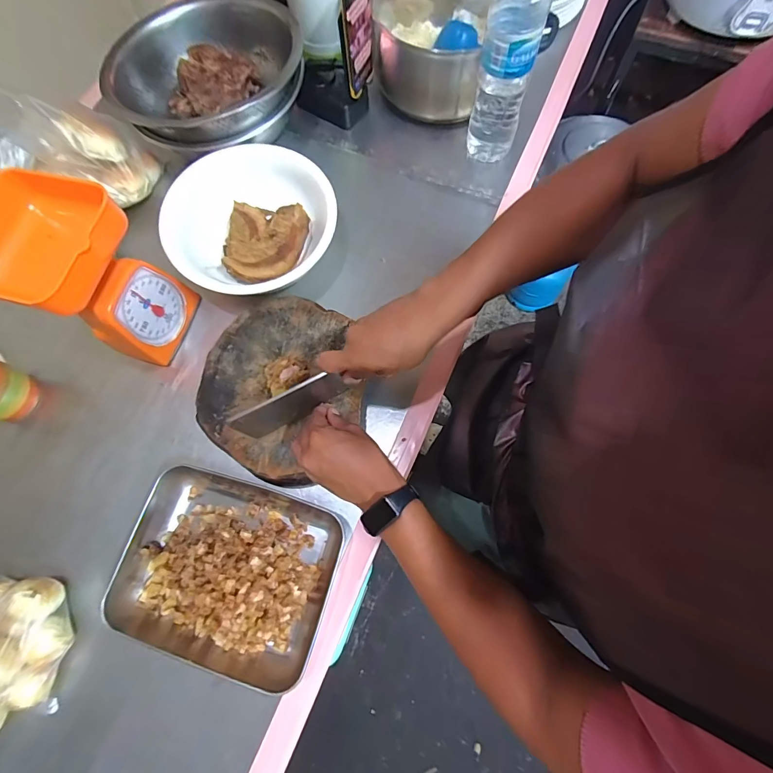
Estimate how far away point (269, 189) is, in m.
0.53
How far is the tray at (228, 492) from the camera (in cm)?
46.7
